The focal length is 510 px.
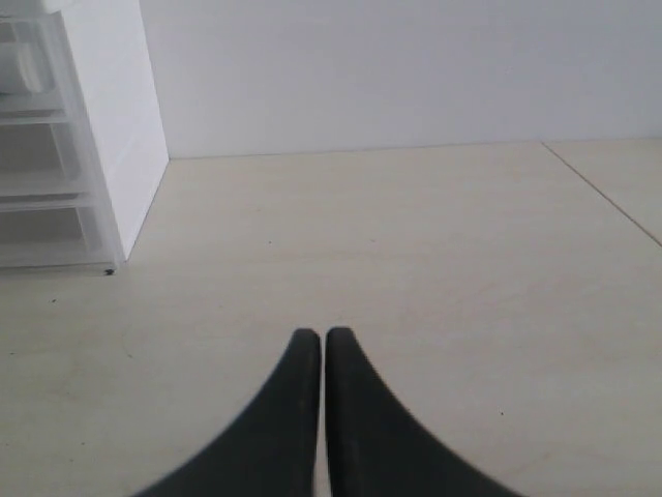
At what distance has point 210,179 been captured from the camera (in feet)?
2.055

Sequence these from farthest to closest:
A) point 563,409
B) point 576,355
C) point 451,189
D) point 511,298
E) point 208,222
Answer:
1. point 451,189
2. point 208,222
3. point 511,298
4. point 576,355
5. point 563,409

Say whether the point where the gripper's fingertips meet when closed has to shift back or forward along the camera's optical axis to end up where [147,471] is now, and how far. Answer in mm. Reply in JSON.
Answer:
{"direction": "forward", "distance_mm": 177}

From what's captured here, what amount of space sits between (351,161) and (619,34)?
0.363 metres

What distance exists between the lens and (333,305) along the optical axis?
421mm

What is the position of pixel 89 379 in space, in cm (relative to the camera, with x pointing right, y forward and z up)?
(-16.7, 35.7, -10.5)

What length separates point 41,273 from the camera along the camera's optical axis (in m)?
0.463

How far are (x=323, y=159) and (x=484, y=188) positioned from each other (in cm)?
20.9

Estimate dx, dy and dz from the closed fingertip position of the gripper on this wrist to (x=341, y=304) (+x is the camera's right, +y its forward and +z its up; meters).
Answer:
(0.011, 0.302, -0.032)

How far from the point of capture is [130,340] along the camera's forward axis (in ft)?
1.280

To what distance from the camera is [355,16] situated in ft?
1.965

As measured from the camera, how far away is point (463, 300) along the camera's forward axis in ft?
1.398

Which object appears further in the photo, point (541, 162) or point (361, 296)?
point (541, 162)

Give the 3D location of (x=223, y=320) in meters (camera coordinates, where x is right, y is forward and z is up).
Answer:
(-0.084, 0.408, -0.074)

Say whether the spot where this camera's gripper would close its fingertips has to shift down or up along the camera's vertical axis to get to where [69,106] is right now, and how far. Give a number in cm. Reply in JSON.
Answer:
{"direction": "up", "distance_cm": 12.5}

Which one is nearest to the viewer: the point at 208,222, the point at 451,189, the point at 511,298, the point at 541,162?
the point at 511,298

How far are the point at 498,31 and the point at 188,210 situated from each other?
1.390 feet

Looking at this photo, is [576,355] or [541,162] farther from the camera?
[541,162]

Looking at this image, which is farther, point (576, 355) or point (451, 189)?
point (451, 189)

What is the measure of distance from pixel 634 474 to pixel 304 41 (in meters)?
0.523

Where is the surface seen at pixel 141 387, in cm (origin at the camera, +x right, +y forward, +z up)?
(-12.9, 35.1, -10.9)

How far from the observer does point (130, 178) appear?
504 millimetres

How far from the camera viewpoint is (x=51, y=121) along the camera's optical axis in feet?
1.295

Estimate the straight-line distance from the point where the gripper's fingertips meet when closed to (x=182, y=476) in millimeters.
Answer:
60

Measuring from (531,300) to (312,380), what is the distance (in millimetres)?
376

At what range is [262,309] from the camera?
0.419 meters

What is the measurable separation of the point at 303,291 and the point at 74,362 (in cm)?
18.0
